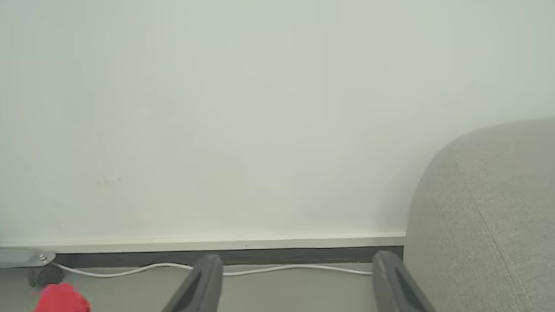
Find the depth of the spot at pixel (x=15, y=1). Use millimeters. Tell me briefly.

About 615 mm.

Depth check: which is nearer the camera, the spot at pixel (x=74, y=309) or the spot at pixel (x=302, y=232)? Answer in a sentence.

The spot at pixel (x=74, y=309) is nearer the lens.

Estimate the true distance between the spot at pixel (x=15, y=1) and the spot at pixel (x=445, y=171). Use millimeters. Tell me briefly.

About 658 mm apart.

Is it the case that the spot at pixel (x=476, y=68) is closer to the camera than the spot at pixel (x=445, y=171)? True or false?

False.

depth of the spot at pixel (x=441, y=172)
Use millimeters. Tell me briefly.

424 mm or so.

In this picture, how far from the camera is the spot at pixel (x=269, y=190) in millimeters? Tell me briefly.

711 mm, roughly.

